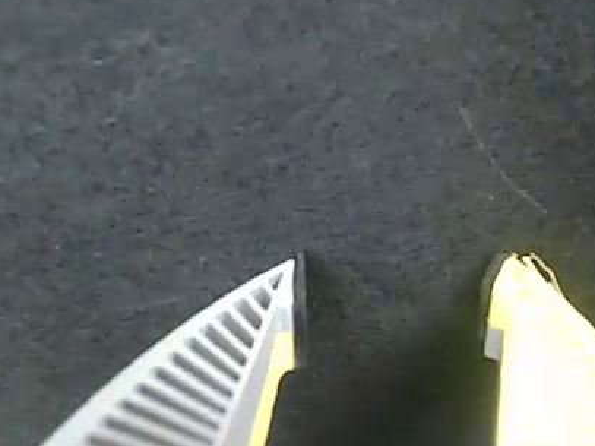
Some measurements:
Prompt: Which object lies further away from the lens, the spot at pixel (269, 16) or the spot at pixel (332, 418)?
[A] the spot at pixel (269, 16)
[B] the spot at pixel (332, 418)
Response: B

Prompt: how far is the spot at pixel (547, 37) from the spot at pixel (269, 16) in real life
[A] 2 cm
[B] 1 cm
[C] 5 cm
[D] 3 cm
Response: C

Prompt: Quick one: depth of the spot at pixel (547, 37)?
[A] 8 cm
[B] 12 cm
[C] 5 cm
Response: B

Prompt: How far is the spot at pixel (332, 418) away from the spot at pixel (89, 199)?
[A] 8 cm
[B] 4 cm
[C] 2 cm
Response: A

